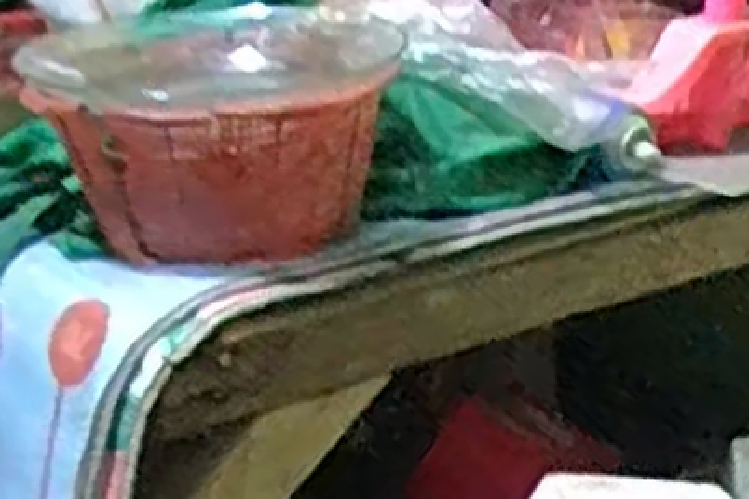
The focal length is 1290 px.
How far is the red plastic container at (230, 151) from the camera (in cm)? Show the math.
Edge pixels: (13, 67), (400, 67)
True size ≈ 22.2 cm
Apparent size = 400 − 13 = 387 px
Depth = focal length × true size / apparent size = 1290 × 22.2 / 387 = 74.0 cm
